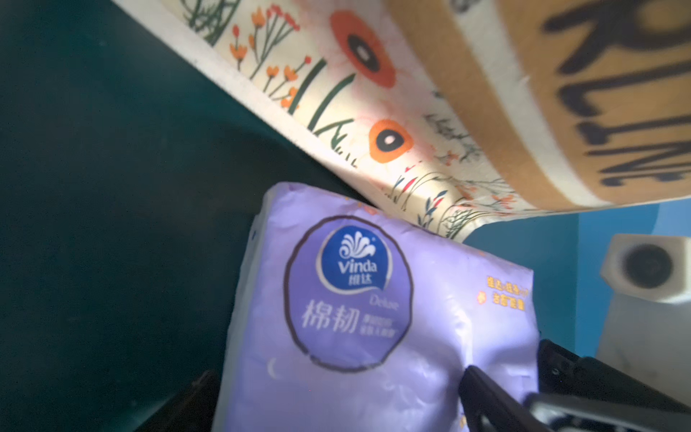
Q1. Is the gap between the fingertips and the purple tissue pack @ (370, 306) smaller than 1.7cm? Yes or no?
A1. No.

